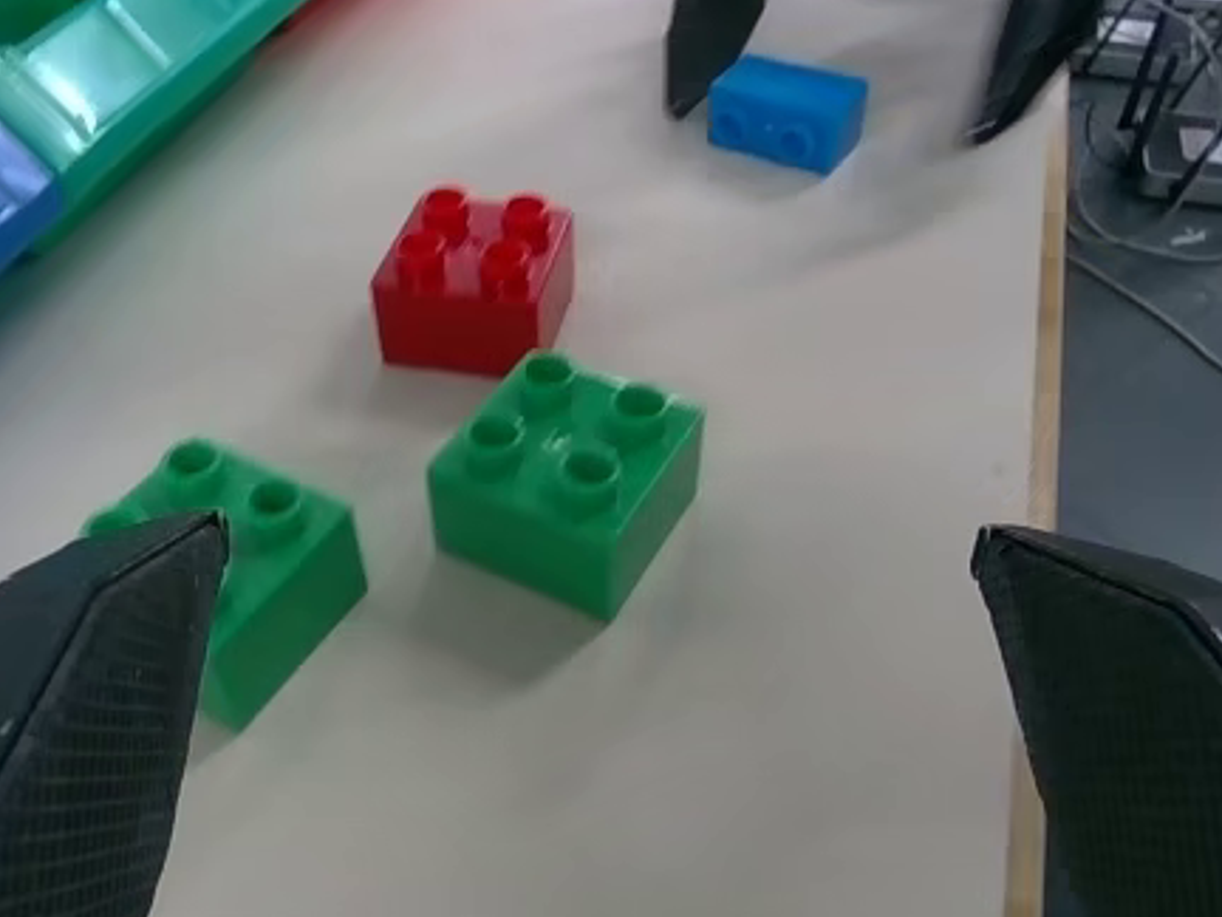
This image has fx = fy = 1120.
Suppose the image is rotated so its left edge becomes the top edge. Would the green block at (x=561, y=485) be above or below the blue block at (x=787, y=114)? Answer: Above
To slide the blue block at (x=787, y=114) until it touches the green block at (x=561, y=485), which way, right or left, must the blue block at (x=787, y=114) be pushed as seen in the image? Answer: Left
